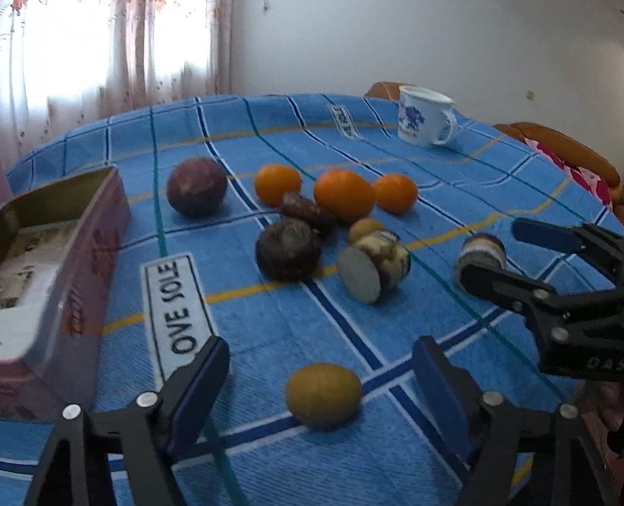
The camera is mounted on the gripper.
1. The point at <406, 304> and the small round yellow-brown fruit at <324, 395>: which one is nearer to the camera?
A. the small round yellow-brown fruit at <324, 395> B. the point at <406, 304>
A. the small round yellow-brown fruit at <324, 395>
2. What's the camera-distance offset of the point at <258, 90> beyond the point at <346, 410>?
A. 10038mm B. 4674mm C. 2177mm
C. 2177mm
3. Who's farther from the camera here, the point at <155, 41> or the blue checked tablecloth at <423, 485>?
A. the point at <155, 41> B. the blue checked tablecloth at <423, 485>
A. the point at <155, 41>
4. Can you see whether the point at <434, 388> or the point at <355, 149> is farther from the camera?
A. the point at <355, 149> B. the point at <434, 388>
A. the point at <355, 149>
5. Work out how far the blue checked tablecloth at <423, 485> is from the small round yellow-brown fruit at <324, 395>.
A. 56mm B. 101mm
A. 56mm
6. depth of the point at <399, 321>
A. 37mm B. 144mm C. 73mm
B. 144mm
